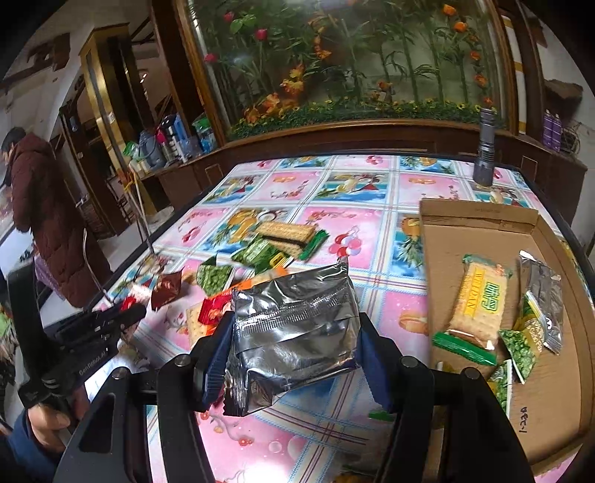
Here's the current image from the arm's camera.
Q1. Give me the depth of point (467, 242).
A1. 22.2 centimeters

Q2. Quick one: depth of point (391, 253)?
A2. 24.6 centimeters

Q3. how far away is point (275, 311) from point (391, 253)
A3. 18.9 centimeters

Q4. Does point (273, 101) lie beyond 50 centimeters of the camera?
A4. Yes

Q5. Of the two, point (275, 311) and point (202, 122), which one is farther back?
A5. Point (202, 122)

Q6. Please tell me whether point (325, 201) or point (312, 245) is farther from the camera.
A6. Point (325, 201)

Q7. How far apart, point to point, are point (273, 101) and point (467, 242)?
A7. 127.0 centimeters

